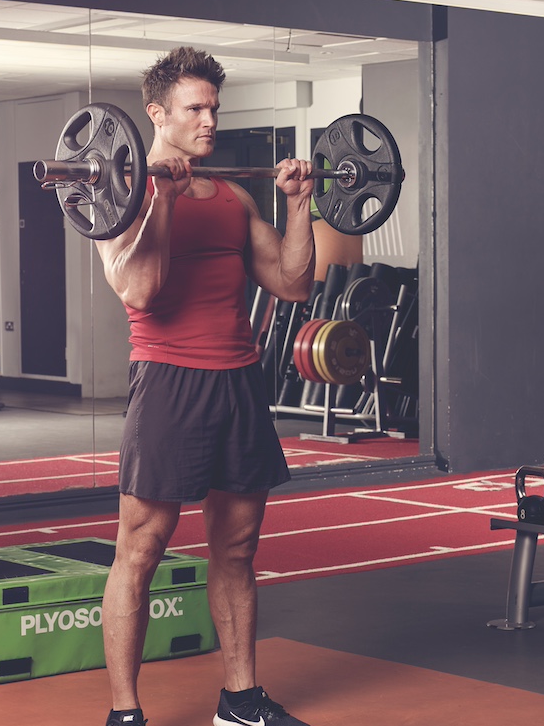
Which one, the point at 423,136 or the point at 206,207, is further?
the point at 423,136

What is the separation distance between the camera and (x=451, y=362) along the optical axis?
808cm

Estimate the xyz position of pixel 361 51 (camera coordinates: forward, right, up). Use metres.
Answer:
(8.17, 0.49, 1.72)

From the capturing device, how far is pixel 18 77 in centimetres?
697

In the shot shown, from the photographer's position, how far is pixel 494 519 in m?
4.61

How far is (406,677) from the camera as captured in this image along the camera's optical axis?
4050mm

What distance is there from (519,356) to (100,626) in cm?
464

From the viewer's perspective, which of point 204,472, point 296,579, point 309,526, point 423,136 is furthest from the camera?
point 423,136

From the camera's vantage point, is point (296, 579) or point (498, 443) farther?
point (498, 443)

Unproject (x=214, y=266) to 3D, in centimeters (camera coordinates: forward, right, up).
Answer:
(336, -13, 22)

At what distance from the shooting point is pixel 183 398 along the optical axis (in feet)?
10.9

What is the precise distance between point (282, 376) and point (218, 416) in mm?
6252

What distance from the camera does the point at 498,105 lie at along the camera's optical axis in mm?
8210

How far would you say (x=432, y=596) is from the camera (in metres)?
5.10

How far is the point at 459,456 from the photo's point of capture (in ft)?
26.7

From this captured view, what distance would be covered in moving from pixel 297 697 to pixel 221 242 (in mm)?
1258

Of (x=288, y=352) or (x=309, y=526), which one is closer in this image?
(x=309, y=526)

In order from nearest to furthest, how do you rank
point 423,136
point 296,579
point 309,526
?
1. point 296,579
2. point 309,526
3. point 423,136

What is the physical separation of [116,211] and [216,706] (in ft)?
4.59

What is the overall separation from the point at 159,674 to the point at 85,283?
341 cm

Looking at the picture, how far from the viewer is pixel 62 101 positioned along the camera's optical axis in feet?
22.8

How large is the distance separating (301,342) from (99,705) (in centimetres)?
510

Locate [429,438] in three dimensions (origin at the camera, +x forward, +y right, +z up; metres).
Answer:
(8.24, 0.88, -0.42)
